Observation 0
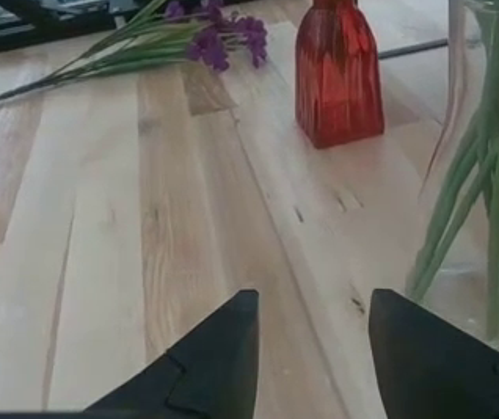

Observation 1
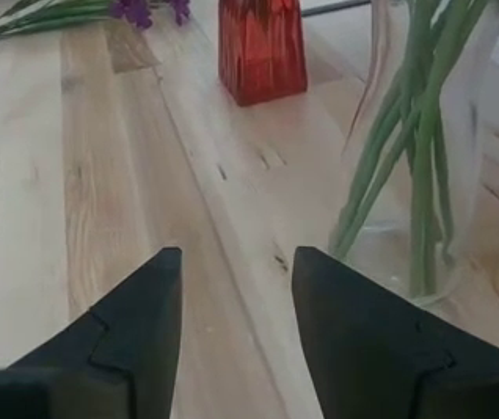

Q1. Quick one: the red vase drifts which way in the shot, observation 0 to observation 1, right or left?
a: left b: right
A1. a

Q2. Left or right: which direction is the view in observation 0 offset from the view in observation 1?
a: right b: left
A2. b

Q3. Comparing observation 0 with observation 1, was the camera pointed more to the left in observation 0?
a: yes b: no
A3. a

